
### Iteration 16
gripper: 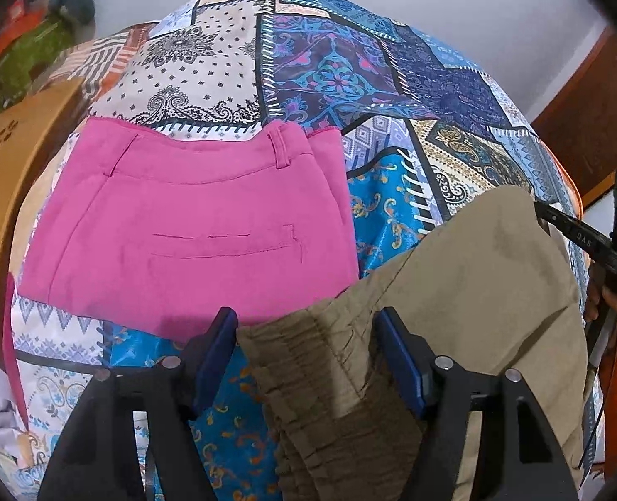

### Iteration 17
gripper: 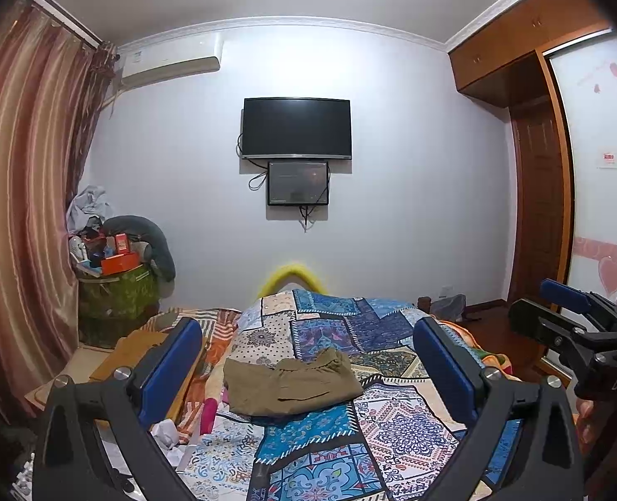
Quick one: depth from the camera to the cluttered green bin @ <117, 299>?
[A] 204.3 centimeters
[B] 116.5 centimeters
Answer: B
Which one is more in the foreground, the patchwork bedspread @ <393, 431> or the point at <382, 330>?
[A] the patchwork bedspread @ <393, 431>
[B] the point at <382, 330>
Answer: A
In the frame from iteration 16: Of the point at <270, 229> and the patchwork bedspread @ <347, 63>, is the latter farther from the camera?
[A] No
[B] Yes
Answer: B
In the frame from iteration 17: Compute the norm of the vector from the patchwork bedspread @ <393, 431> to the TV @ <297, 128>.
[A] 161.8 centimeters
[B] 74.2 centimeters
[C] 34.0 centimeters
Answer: A
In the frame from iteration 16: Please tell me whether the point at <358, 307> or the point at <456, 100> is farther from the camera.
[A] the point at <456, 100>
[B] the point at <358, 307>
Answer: A
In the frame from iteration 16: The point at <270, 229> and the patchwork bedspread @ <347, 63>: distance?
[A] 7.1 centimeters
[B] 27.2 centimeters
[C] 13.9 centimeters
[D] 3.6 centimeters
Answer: B
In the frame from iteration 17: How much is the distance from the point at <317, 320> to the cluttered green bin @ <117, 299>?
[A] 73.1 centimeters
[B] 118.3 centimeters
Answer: B
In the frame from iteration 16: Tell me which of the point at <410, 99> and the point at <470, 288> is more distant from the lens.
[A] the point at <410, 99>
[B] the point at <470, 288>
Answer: A
